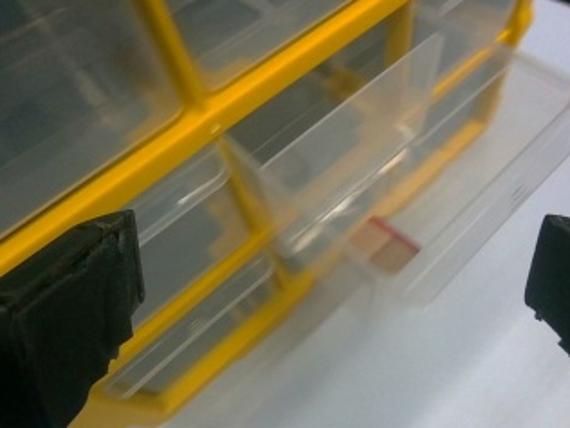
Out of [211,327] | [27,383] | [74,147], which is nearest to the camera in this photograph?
[27,383]

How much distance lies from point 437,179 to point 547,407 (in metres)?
0.198

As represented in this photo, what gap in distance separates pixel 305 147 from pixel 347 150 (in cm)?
3.5

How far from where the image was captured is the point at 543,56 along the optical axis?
41.6 cm

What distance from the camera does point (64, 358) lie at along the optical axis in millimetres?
63

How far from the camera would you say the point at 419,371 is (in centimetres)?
28.7

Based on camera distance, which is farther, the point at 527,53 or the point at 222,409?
the point at 527,53

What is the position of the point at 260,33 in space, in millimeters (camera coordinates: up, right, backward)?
(69, -9, -149)

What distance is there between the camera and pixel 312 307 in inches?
12.77

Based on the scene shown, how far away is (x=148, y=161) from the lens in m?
0.145

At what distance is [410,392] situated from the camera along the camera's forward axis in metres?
0.281

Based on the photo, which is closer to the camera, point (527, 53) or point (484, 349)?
point (484, 349)

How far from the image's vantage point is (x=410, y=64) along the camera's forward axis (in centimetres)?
18.4

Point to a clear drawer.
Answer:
(448, 177)

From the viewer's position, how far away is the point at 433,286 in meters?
0.126

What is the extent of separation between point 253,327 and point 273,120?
170mm

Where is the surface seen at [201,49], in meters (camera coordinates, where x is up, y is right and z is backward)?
(0.058, -0.029, -0.139)

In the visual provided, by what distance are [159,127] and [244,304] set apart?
16.5 centimetres
